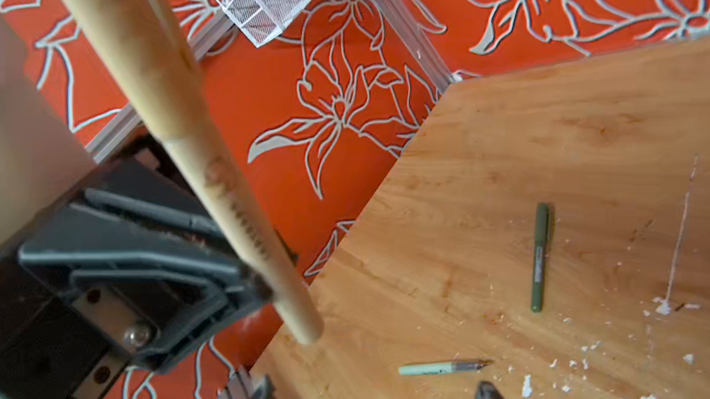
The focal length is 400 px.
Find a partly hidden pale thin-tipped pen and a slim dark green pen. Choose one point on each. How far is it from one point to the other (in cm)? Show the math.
Partly hidden pale thin-tipped pen: pixel (457, 366), depth ≈ 44.8 cm
Slim dark green pen: pixel (541, 209), depth ≈ 50.5 cm
Offset across the image ≈ 19.8 cm
Depth offset = 50.5 − 44.8 = 5.7 cm
Total distance = √(offset across the image² + depth offset²) = √(19.8² + 5.7²) = 20.6 cm
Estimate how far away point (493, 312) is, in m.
0.469
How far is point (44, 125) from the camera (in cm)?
14.3
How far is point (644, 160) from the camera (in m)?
0.464
